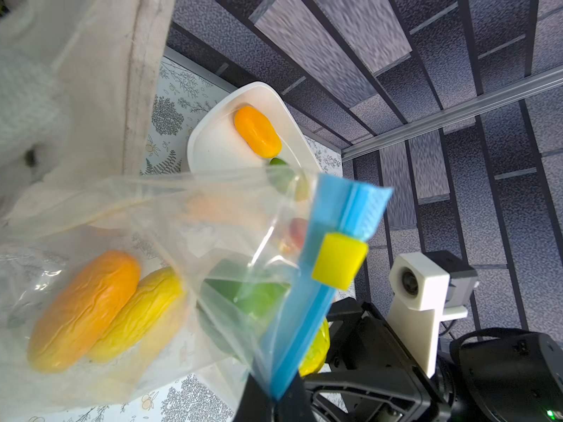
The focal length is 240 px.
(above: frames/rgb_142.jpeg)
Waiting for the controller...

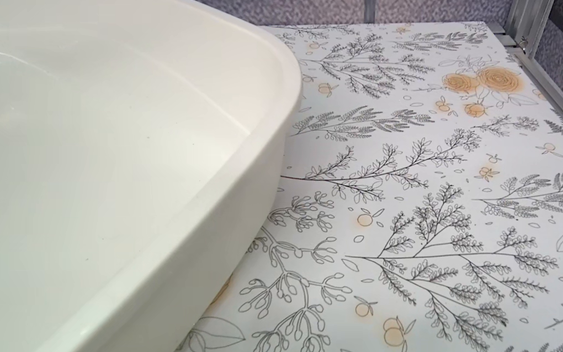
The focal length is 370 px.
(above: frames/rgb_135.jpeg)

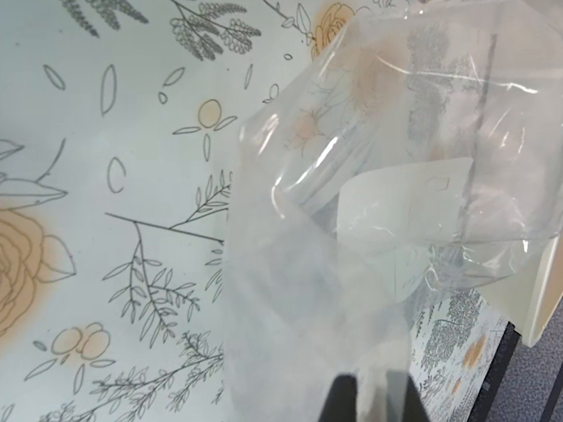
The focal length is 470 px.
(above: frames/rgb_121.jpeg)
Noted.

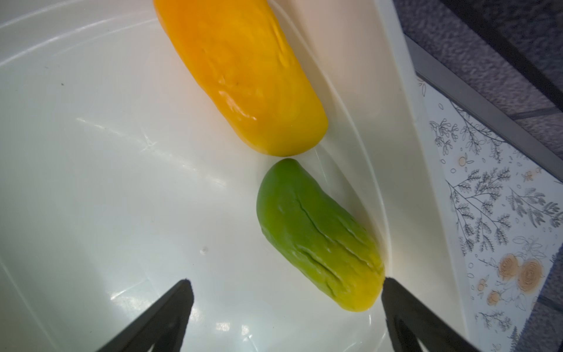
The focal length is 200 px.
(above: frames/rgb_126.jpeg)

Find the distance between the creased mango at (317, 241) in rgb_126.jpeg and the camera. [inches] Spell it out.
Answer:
Five inches.
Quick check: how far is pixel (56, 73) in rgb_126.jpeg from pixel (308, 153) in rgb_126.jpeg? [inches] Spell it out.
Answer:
Seven inches.
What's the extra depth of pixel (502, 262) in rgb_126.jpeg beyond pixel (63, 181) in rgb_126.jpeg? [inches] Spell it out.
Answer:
Four inches.
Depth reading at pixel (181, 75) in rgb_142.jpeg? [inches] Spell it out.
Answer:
Sixteen inches.
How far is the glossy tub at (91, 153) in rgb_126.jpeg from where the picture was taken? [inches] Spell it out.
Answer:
Five inches.
